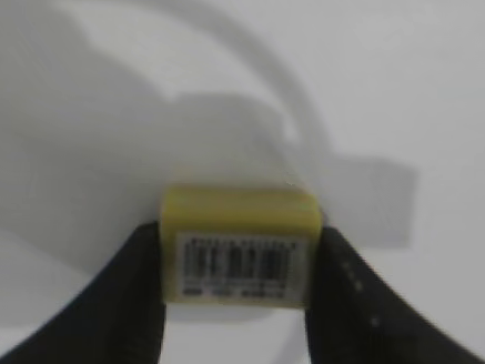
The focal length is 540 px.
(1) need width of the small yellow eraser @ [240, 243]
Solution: 3.1 cm or so.
